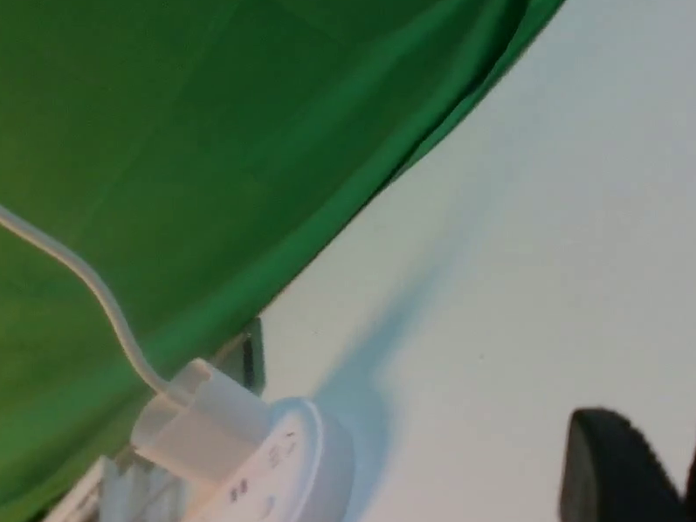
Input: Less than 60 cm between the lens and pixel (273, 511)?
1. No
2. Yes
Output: 2.
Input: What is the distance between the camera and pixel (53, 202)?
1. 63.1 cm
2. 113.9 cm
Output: 1.
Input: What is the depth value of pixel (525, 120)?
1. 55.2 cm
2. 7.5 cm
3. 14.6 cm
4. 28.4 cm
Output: 1.
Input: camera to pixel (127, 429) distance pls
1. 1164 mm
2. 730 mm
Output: 2.
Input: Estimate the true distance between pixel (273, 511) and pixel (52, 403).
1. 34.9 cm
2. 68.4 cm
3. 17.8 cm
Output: 1.
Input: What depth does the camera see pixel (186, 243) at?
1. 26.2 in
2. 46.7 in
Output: 1.
